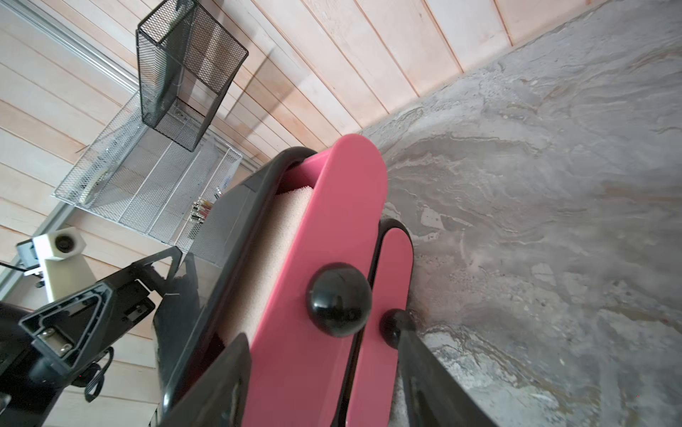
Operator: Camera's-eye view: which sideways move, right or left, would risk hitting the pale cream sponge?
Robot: left
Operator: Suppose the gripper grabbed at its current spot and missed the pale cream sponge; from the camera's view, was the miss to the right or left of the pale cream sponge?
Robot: right
